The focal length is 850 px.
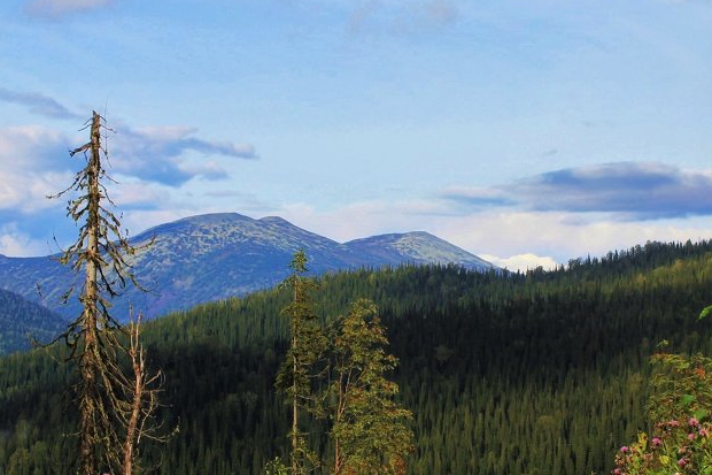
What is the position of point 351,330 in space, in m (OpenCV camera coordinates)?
(-0.17, 3.77, 34.77)

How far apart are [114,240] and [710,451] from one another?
594 inches

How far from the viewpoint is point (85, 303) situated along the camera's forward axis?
707 inches

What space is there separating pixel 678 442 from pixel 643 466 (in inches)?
14.3

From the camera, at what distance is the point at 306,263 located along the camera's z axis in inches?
1585

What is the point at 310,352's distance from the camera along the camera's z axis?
38.8 m

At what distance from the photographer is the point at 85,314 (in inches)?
710

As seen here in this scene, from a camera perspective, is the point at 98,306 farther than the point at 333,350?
No

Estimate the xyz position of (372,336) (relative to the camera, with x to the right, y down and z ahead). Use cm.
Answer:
(66, 394, 3428)

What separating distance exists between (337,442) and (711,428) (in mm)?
30144

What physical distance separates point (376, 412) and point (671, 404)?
13923 mm

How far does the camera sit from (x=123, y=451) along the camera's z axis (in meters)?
19.3

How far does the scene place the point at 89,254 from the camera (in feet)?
59.4

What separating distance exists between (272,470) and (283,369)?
10849 mm

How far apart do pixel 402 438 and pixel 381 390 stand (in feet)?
7.31

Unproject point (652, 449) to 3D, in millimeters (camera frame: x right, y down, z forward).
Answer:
(2764, 1965, 7991)

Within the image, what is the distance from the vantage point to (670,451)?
7.04 m

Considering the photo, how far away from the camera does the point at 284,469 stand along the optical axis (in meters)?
26.5

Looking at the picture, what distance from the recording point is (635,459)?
7462 millimetres

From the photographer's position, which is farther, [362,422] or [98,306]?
[362,422]
